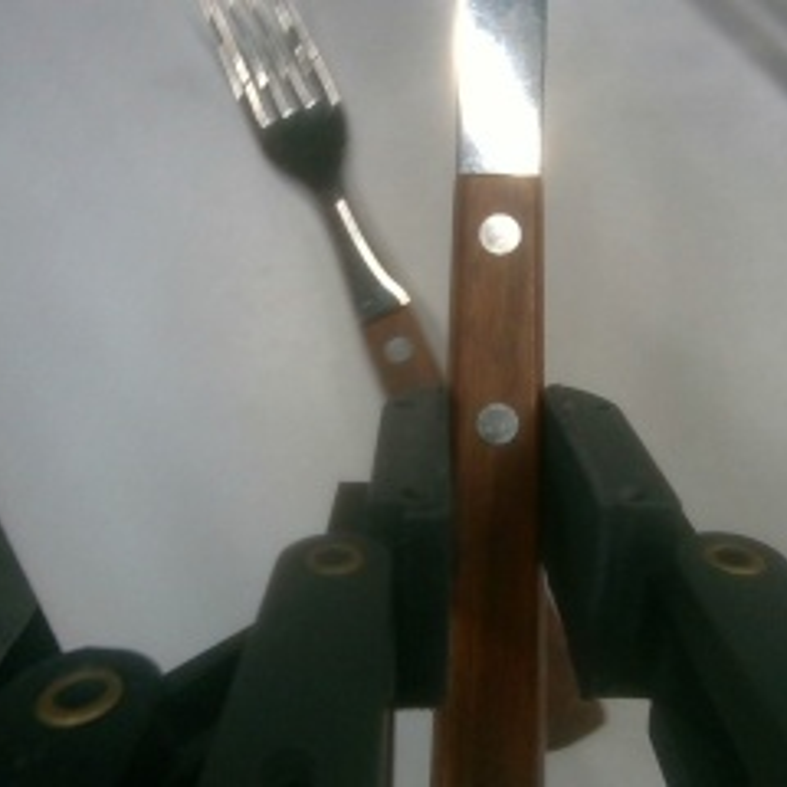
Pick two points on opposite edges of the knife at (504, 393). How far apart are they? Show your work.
Actual size ≈ 1.1 cm
Edges: (450, 393), (539, 393)
Size in pixels = 539 − 450 = 89 px
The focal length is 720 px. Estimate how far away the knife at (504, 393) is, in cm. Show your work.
Distance = focal length × actual size ÷ size in pixels = 720 × 1.1 ÷ 89 = 8.9 cm
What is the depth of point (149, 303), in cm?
18.3
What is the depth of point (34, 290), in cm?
18.8
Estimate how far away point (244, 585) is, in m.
0.16
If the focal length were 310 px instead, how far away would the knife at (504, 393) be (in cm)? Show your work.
Distance = focal length × actual size ÷ size in pixels = 310 × 1.1 ÷ 89 = 3.8 cm
